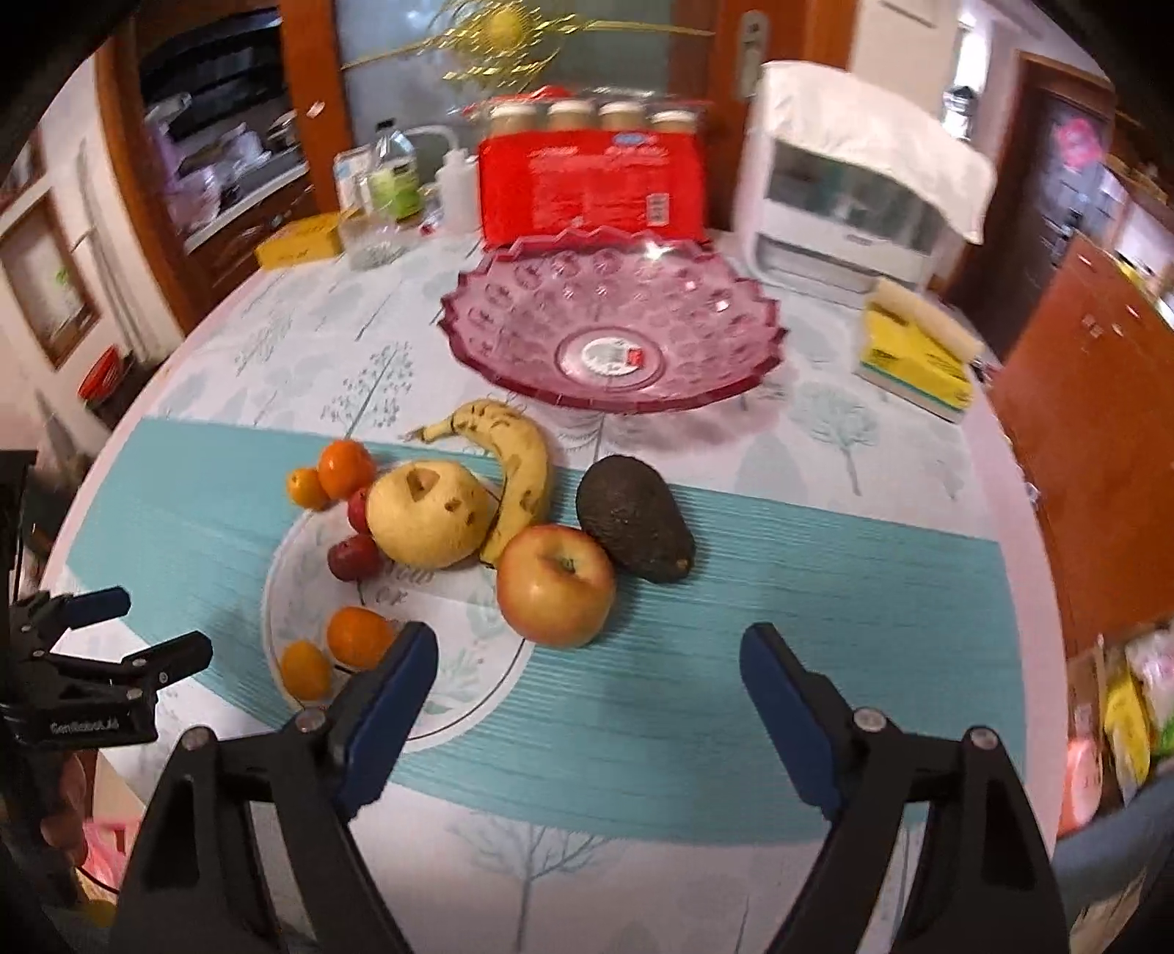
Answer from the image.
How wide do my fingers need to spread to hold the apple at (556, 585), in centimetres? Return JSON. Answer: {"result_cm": 6.1}
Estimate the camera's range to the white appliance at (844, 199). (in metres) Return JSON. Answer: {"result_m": 0.356}
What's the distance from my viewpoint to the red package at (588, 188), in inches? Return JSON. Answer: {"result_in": 17.3}
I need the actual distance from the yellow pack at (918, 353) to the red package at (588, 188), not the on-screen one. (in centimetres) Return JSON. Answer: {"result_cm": 41.2}
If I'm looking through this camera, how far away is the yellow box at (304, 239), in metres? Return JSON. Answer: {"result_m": 0.514}
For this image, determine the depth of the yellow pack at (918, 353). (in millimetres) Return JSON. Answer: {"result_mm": 340}
